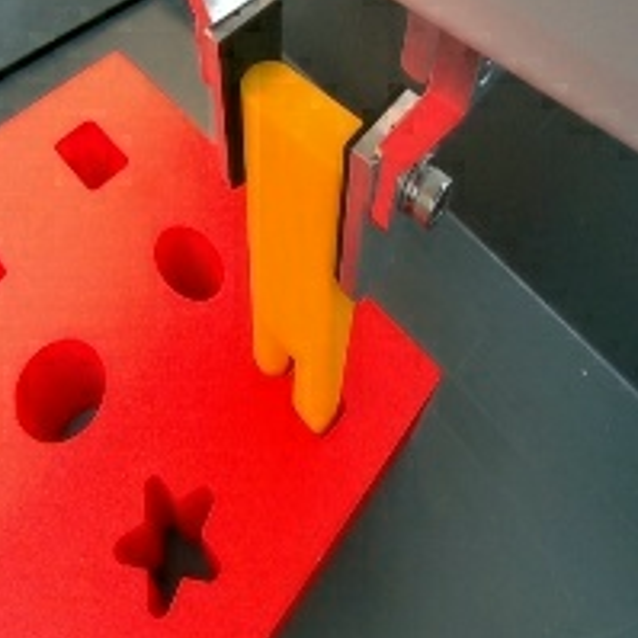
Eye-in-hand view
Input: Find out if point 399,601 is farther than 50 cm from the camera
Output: No.
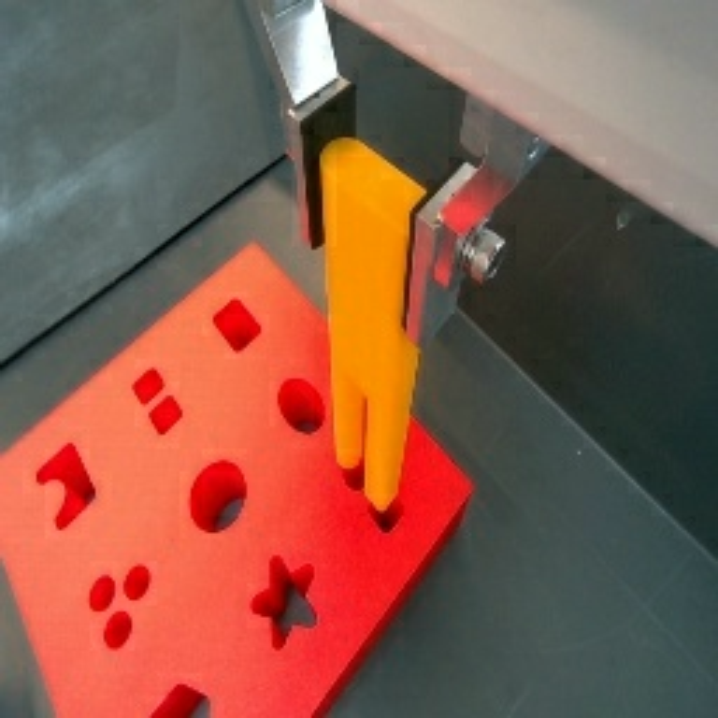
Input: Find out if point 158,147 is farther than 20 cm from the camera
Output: Yes.
